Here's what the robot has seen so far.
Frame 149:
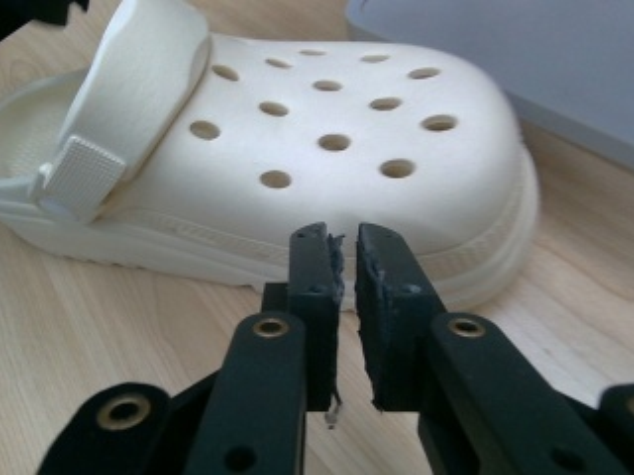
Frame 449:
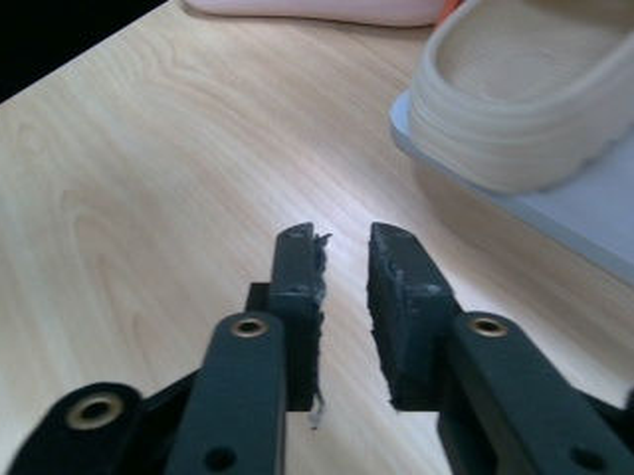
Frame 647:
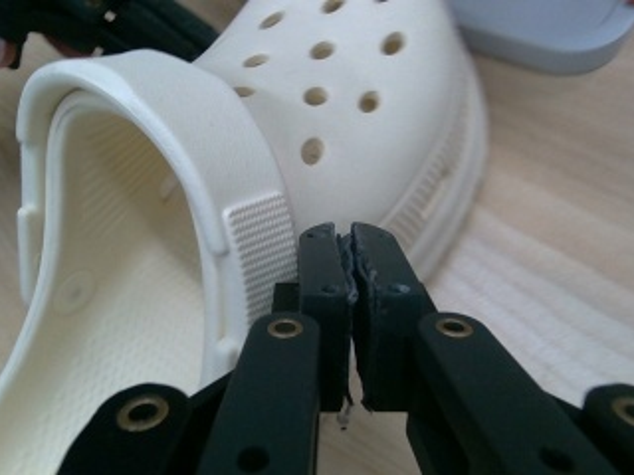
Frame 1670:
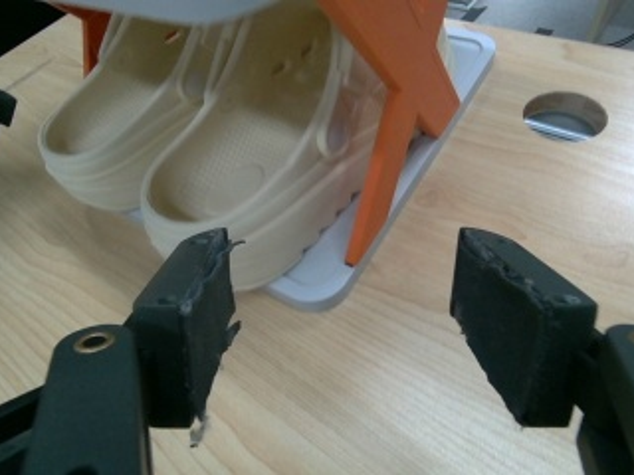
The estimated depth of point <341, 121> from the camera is 8.4 in.
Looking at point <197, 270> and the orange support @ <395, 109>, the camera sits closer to point <197, 270>.
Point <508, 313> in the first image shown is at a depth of 6.2 in.
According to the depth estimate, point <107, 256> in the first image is 7.9 in from the camera.
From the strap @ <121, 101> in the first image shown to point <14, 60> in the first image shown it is 11.9 in.
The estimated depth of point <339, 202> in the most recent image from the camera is 9.6 in.
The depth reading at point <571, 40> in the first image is 7.9 in.
